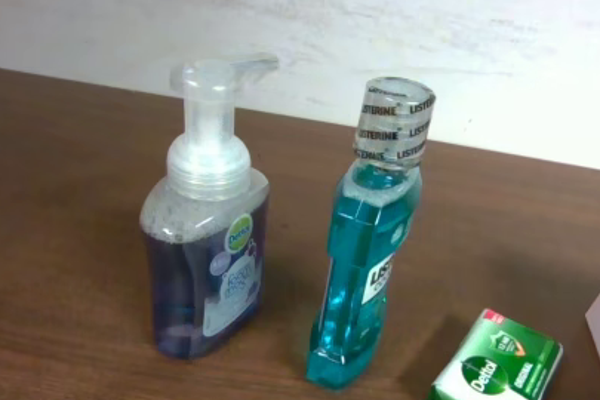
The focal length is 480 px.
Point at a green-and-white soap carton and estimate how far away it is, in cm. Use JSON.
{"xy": [488, 390], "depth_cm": 27.3}
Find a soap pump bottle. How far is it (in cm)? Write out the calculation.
Location: (208, 202)
Endpoints: (145, 200), (266, 209)
Apparent span = √((266 − 145)² + (209 − 200)²) = 121 px
Physical span ≈ 6.4 cm
Depth = focal length × physical span ÷ apparent span = 480 × 6.4 ÷ 121 = 25.4 cm
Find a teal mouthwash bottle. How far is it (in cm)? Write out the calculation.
Location: (378, 187)
Endpoints: (330, 223), (401, 243)
Apparent span = √((401 − 330)² + (243 − 223)²) = 74 px
Physical span ≈ 3.6 cm
Depth = focal length × physical span ÷ apparent span = 480 × 3.6 ÷ 74 = 23.4 cm
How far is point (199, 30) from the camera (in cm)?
55.9
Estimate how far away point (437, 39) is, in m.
0.540
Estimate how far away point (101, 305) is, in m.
0.320
